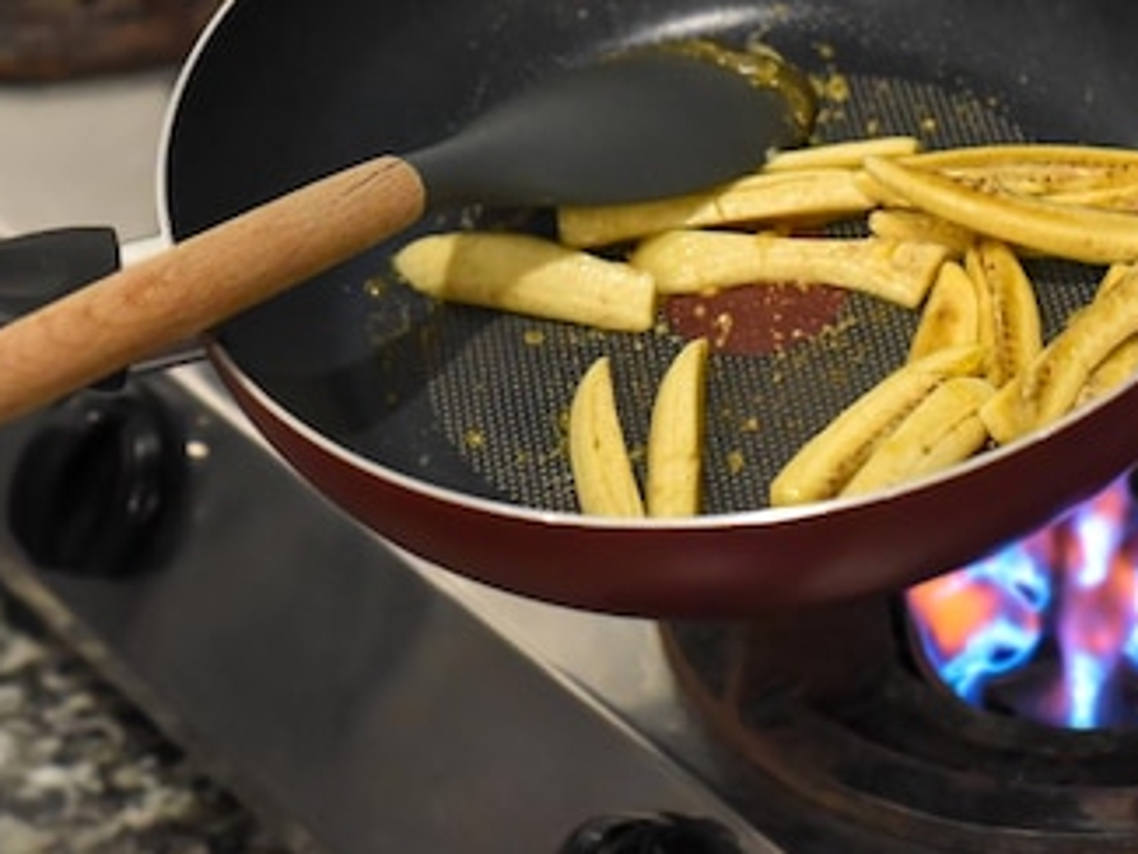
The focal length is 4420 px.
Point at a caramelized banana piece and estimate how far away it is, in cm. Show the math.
Location: (723, 208)
Endpoints: (558, 229), (866, 187)
Span in pixels = sqrt((866 - 558)^2 + (229 - 187)^2) = 311 px
True span: about 7.6 cm
Depth = focal length * true span / span in pixels = 4420 * 7.6 / 311 = 108.0 cm
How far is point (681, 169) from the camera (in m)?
1.06
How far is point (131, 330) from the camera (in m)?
0.92
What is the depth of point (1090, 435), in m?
0.92
